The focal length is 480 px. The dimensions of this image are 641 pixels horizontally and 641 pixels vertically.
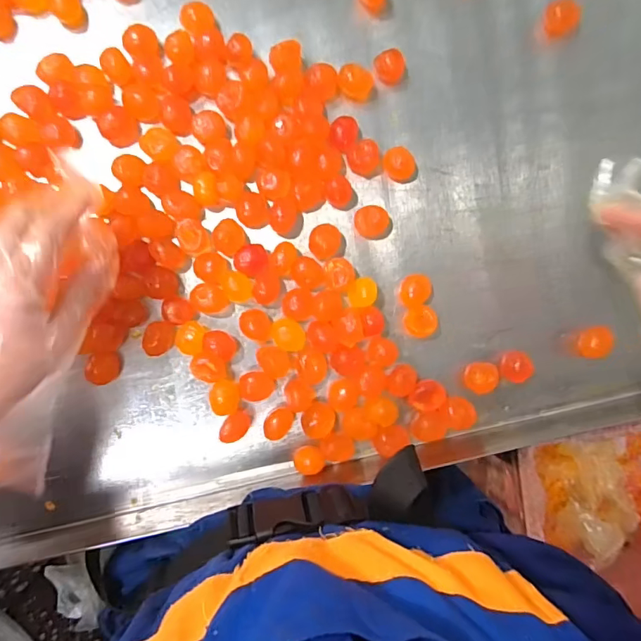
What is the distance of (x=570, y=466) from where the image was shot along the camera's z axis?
0.732 metres

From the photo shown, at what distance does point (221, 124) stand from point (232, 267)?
10.9cm

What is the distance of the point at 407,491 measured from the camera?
263 millimetres

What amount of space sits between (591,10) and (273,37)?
26.3 cm

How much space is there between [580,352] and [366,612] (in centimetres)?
29.6

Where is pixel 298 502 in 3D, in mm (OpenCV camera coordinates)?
(-15, 115, 306)

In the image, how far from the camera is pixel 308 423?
14.48 inches

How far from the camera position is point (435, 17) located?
15.63 inches

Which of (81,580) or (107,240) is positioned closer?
(107,240)

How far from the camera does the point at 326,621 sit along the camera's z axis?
179 mm

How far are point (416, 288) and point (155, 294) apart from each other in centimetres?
20.0

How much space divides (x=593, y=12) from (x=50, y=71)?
0.435 metres

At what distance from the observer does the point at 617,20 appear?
42.0cm

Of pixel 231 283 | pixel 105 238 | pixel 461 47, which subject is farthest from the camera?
pixel 461 47

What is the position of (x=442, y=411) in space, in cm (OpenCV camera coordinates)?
(9.3, 7.1, 38.2)

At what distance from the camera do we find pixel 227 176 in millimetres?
354

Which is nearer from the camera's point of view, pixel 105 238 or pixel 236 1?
pixel 105 238

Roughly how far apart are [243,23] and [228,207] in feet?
0.482

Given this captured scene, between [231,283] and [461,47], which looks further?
[461,47]

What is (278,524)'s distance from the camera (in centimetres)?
29.2

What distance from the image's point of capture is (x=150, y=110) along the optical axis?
0.361 meters

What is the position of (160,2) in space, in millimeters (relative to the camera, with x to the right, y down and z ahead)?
(-126, -249, 366)

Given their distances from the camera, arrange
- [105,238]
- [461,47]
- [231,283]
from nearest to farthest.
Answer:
[105,238]
[231,283]
[461,47]
